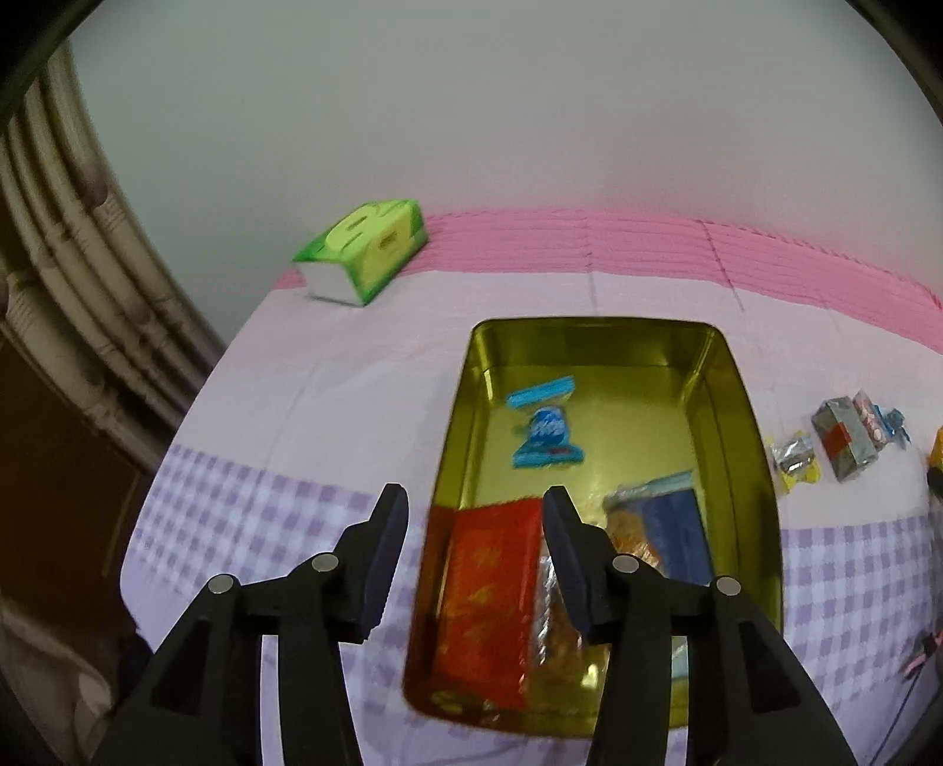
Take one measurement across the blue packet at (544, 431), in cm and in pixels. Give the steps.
True size ≈ 5.2 cm
Opposite edges: (540, 384), (548, 464)
Size in the image = √((548 - 540)² + (464 - 384)²) = 80 px
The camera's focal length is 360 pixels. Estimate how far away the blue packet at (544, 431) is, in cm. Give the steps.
Depth = focal length × true size / size in the image = 360 × 5.2 / 80 = 23.4 cm
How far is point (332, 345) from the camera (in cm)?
33.8
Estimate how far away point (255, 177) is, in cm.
44.2
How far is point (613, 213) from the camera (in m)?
0.400
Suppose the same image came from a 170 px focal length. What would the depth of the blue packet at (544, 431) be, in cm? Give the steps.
Depth = focal length × true size / size in the image = 170 × 5.2 / 80 = 11.1 cm
